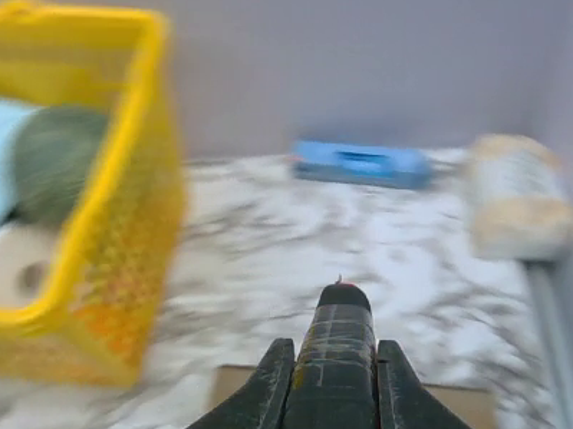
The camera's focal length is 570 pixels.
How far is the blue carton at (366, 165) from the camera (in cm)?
69.6
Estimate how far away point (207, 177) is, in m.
0.72
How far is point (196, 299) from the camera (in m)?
0.64
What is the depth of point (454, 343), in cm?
61.1
